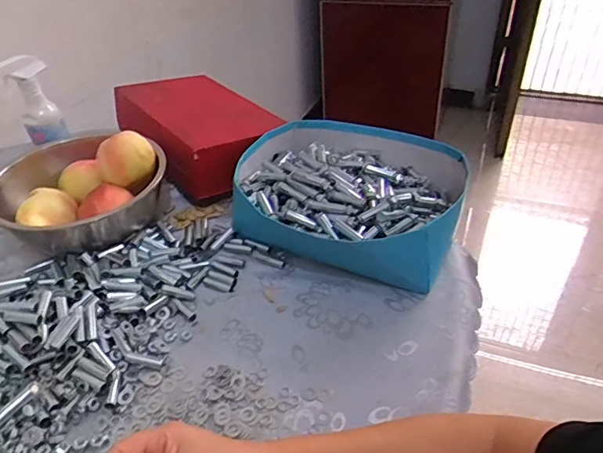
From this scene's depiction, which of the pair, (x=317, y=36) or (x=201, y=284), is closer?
(x=201, y=284)

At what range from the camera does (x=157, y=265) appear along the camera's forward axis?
61.8cm

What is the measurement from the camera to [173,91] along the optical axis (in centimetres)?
89.0

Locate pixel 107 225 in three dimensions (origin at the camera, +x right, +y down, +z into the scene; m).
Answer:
(-0.253, -0.002, 0.637)

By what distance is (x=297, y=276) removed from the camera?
627 millimetres

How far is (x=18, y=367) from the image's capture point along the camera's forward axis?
1.584 ft

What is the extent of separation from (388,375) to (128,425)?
0.862ft

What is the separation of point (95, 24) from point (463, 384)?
3.618 ft

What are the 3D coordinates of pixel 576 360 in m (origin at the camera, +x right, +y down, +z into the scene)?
(0.801, 0.391, 1.417)

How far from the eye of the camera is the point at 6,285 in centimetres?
61.2

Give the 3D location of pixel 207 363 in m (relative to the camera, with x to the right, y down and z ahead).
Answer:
(-0.102, 0.148, 0.528)

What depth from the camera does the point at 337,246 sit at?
0.562m

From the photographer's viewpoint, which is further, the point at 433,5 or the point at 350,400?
the point at 433,5

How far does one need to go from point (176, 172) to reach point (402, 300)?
0.398m

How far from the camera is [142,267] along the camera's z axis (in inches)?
23.59

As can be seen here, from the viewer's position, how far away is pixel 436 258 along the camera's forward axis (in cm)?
58.4

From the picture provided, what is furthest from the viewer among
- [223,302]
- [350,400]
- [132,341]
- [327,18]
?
[327,18]

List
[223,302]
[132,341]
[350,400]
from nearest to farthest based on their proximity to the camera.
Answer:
[350,400] → [132,341] → [223,302]

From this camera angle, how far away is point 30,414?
0.465m

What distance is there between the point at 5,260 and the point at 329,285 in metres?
0.447

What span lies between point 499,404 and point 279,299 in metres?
0.962

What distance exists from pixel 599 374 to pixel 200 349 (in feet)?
4.287

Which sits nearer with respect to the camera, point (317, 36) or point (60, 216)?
point (60, 216)
